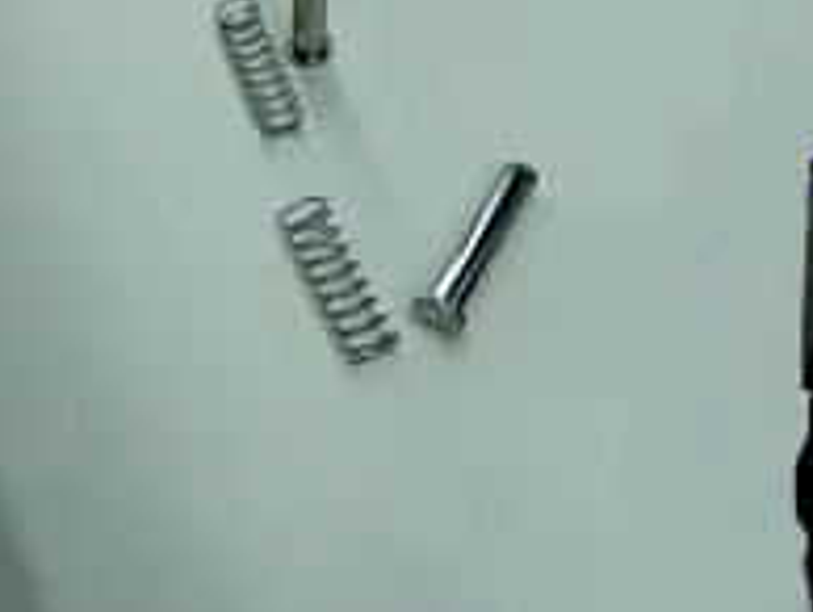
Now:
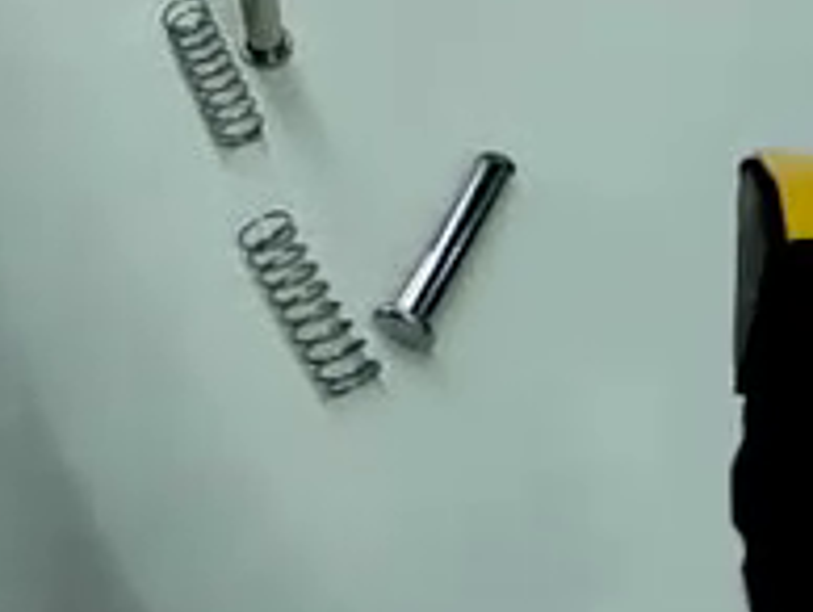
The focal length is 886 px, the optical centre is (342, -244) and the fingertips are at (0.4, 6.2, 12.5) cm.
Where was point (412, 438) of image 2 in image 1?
[436, 411]
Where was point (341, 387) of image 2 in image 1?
[362, 356]
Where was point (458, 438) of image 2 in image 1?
[482, 415]
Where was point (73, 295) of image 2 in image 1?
[119, 262]
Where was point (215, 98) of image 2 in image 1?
[261, 91]
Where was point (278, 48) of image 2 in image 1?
[320, 49]
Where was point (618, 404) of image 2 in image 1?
[637, 398]
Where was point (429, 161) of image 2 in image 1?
[459, 165]
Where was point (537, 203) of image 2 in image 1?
[558, 210]
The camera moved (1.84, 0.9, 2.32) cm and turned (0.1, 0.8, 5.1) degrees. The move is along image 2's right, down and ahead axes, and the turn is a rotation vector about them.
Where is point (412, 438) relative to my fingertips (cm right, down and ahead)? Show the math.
Match in image 1: (436, 411)
Lens distortion: too large to triangulate
Depth by eye ≈ 16.4 cm
Right of the camera ≈ 1.7 cm
Down from the camera ≈ 16.2 cm
From the fingertips = (right, down, depth) - fingertips = (1.7, 16.2, 16.4) - (0.4, 6.2, 12.5) = (1.3, 10.0, 3.9) cm
Between the fingers? no
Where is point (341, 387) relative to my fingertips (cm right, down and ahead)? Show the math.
Match in image 1: (362, 356)
Lens distortion: too large to triangulate
Depth by eye ≈ 17.5 cm
Right of the camera ≈ 0.0 cm
Down from the camera ≈ 15.3 cm
From the fingertips = (right, down, depth) - fingertips = (0.0, 15.3, 17.5) - (0.4, 6.2, 12.5) = (-0.4, 9.1, 5.0) cm
Between the fingers? no
